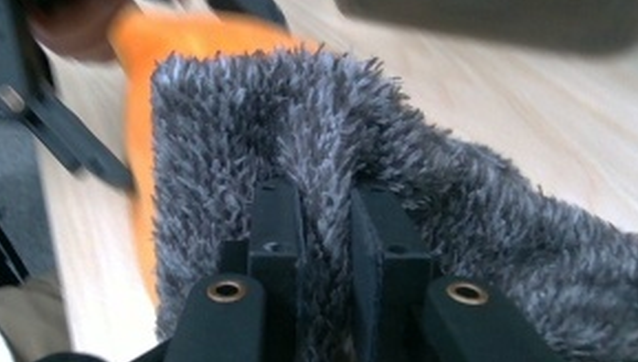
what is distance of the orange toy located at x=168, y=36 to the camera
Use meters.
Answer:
0.124 m
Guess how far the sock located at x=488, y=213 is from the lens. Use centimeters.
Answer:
9.9 cm
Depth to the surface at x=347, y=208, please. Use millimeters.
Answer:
86 mm
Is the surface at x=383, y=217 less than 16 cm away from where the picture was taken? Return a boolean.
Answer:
True
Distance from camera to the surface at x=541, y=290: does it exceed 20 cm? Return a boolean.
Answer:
False
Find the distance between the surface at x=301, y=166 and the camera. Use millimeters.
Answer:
87 mm
